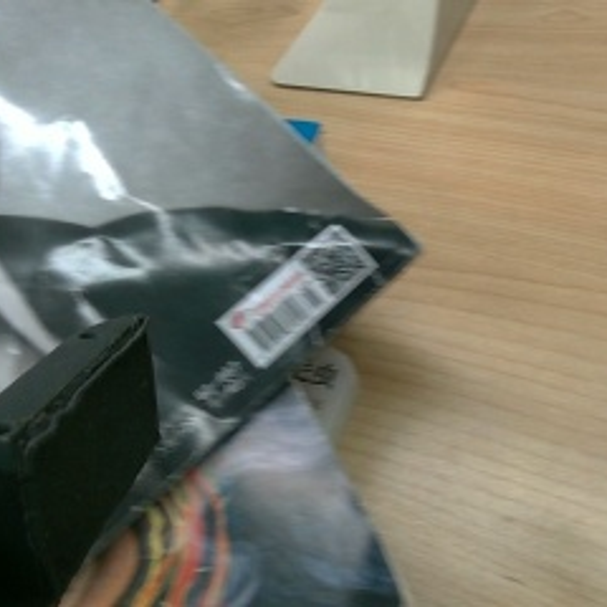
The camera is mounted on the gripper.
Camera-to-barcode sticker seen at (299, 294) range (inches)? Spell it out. Five inches.
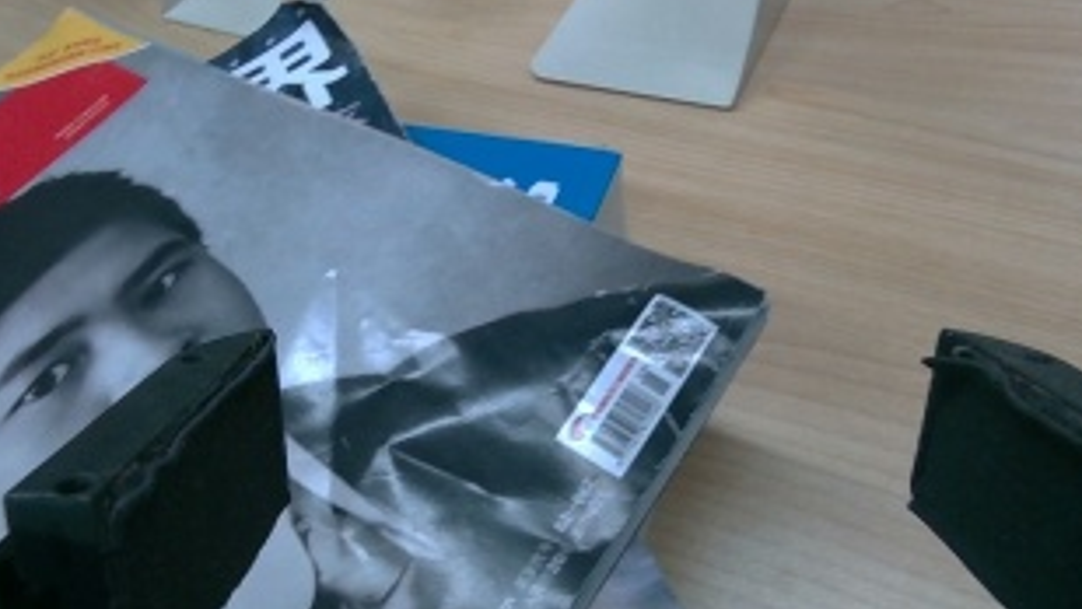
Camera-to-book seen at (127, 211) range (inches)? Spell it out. Eight inches.
